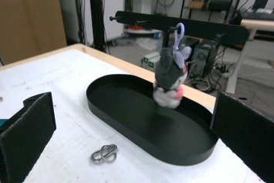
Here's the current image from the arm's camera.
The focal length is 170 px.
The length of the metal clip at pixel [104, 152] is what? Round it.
0.04 meters
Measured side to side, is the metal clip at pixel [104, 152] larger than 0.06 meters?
no
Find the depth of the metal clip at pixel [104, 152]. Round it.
0.28 meters
